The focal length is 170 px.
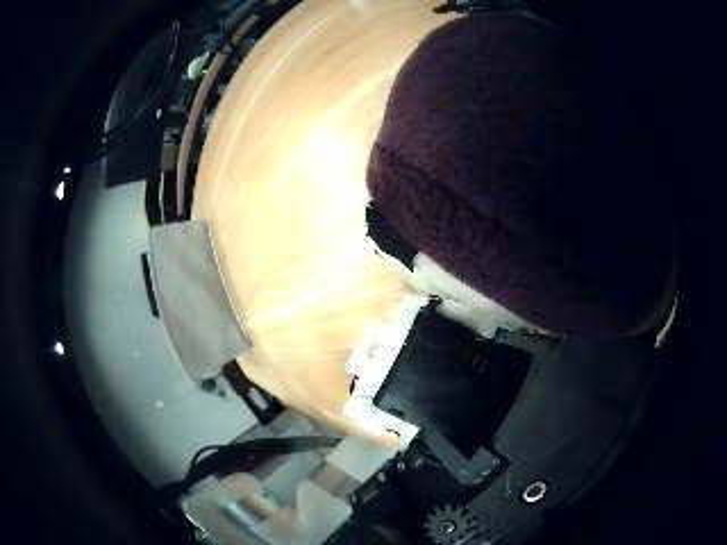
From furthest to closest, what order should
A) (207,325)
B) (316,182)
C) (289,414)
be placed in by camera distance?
(289,414)
(207,325)
(316,182)

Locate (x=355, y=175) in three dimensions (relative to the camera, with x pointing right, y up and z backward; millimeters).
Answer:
(-3, 55, -95)

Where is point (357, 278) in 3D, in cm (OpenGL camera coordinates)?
(-0.2, -0.7, -11.4)

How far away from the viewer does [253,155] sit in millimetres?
151

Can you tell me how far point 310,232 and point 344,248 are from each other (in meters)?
0.034

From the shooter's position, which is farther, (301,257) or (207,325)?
(207,325)

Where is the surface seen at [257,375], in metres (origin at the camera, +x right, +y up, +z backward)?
(-0.316, -0.330, -0.418)

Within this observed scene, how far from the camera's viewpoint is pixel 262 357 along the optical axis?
1.011 feet

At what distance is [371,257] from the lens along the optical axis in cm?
10.4

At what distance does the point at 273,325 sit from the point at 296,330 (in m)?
0.061

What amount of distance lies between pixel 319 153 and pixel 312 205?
3.8 cm

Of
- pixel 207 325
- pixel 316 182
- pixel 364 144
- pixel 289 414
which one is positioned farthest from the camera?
pixel 289 414

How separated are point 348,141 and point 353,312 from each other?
0.379ft

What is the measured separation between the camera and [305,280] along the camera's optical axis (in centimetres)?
14.6

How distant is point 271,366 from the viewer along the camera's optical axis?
28.9cm

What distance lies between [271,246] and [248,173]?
0.098m

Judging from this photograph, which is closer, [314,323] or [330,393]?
[314,323]

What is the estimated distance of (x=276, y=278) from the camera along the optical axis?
0.573 ft

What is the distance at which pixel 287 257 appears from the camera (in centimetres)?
15.2

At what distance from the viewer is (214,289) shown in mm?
292

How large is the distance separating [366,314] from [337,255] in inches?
1.82

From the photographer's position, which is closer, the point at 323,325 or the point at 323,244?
the point at 323,244

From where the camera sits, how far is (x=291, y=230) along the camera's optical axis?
0.139 meters
